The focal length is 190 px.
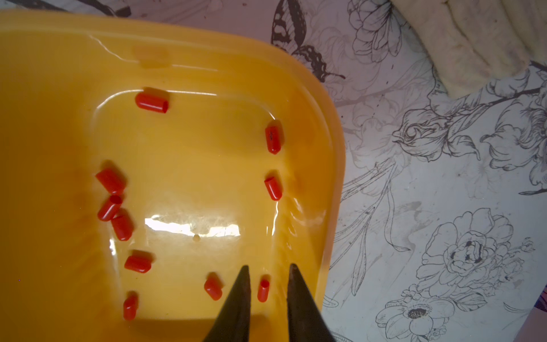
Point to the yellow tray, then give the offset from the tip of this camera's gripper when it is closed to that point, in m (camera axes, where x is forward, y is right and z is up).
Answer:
(325,133), offset (-0.010, 0.025, 0.065)

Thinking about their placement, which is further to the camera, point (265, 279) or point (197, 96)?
point (265, 279)

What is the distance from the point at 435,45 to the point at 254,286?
0.231 metres

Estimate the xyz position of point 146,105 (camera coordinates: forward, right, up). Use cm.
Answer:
(12.4, -7.8, 3.7)

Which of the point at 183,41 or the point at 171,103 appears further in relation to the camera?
the point at 171,103

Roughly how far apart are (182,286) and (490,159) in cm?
30.3

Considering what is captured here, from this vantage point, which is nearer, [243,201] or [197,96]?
[197,96]

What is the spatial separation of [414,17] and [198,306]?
0.275 m

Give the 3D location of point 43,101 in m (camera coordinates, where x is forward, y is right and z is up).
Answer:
(0.096, -0.112, 0.031)

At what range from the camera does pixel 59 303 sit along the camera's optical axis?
0.121 metres

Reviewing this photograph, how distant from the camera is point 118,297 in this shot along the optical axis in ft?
0.535

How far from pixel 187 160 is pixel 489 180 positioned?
0.279 meters

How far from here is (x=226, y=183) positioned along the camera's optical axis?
5.89 inches

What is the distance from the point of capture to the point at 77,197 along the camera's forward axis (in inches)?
5.05

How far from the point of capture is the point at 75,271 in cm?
13.0

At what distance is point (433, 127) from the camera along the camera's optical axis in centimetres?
16.5

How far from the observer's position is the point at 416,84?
0.502 ft

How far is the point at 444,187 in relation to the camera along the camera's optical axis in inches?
7.18
